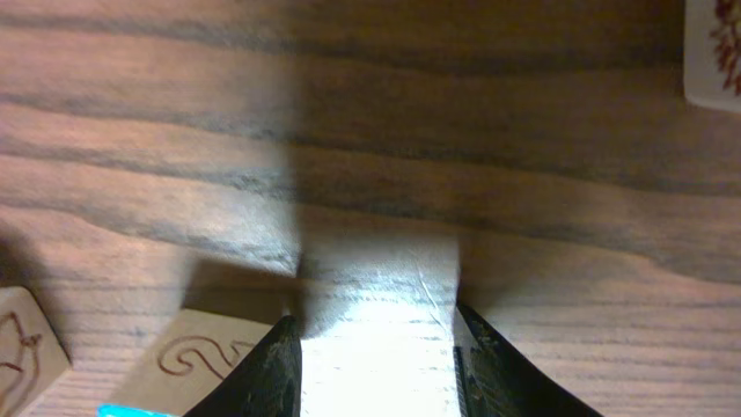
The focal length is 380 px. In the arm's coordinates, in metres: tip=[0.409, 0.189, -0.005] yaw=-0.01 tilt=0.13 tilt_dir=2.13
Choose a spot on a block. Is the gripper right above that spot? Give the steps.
Block: pixel (35, 363)
Going straight down, the gripper lands at: (367, 335)
Error right in the image ≈ -0.089 m
Error up in the image ≈ -0.009 m
Image right, in the arm's axes = (cos(yaw), sin(yaw)) = (cos(-0.01), sin(-0.01)) = (1.000, -0.010)
Image up, in the arm's axes = (-sin(yaw), cos(yaw)) = (0.010, 1.000)
Move = error right * image right + error up * image up = -0.089 * (1.000, -0.010) + (-0.009) * (0.010, 1.000) = (-0.089, -0.008) m
New position = tip + move = (0.409, 0.189) + (-0.089, -0.008) = (0.320, 0.181) m
Distance to move = sqrt((-0.089)^2 + (-0.008)^2) = 0.089 m
Lined up (within 0.02 m)? 0.089 >= 0.02, so no
